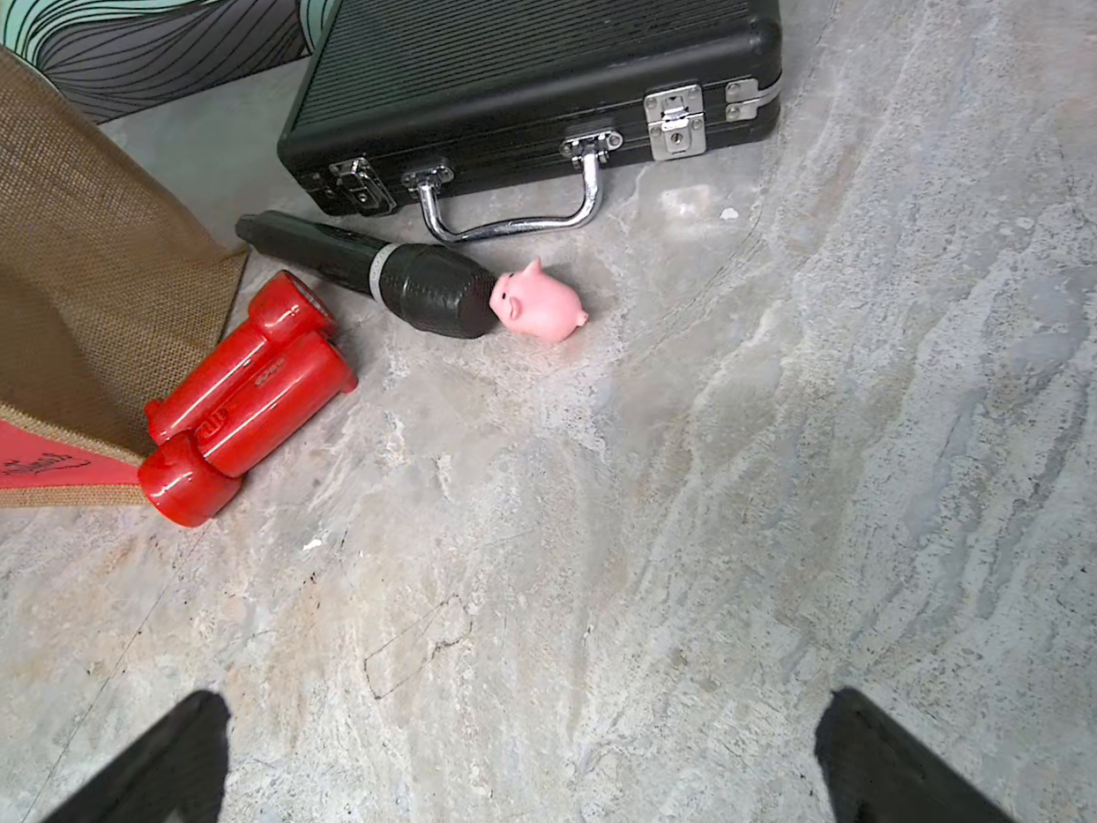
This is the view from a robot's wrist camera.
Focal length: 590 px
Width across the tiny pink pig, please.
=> 0.044 meters
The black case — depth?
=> 0.345 meters
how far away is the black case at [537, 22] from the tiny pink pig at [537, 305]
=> 0.166 meters
